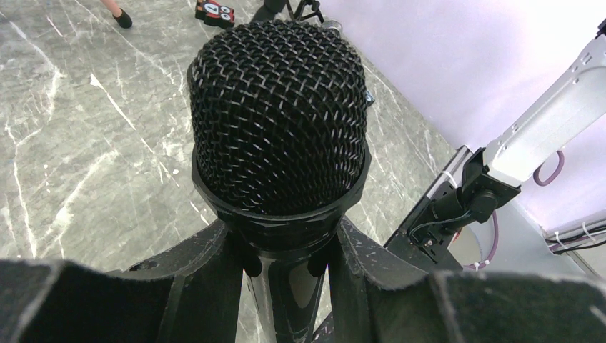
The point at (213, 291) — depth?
about 8 centimetres
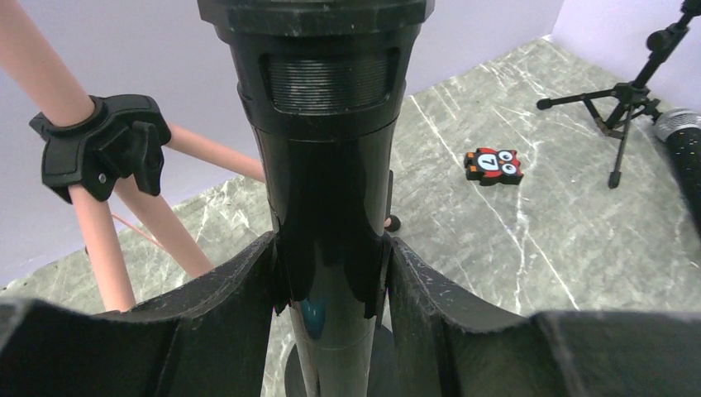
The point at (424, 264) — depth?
about 11 centimetres
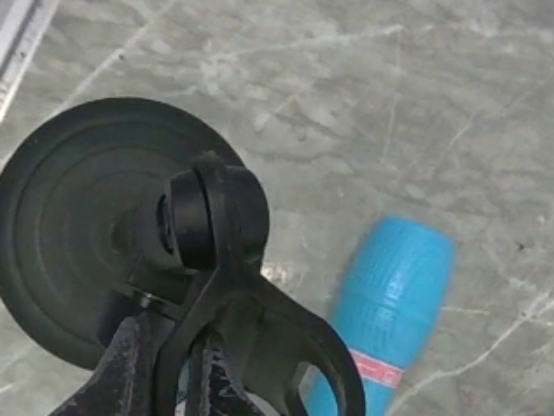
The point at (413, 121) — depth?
about 38 centimetres
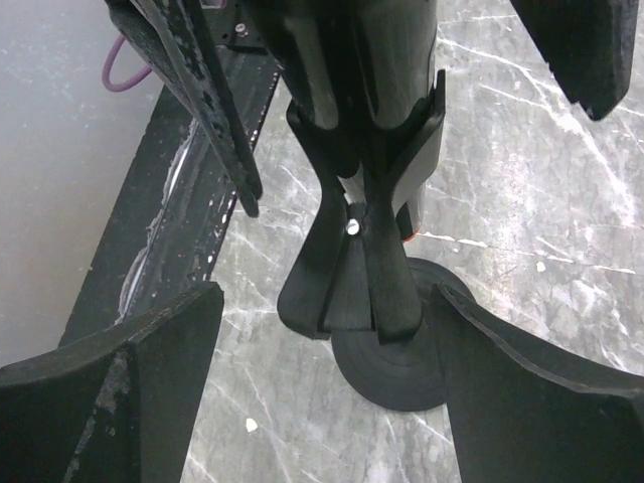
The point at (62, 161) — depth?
about 46 centimetres
